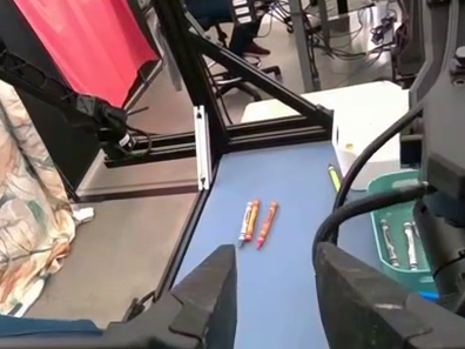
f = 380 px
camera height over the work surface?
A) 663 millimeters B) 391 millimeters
B)
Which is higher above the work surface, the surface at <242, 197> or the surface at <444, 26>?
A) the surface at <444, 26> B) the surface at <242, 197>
A)
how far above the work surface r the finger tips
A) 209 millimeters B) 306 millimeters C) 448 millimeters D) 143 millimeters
B)
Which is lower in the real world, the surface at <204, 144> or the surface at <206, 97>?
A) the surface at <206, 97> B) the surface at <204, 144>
B)
